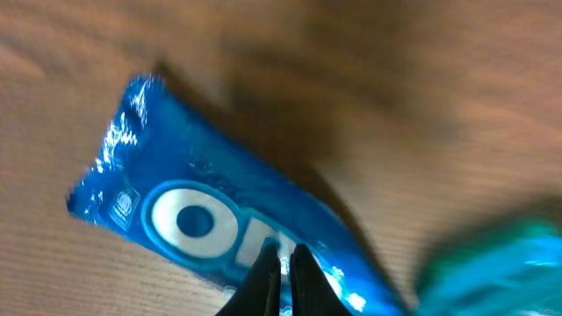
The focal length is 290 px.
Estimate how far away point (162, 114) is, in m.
0.11
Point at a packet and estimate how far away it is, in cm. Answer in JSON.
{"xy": [176, 189], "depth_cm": 10.6}
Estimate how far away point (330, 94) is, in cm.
12.1
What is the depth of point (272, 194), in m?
0.12
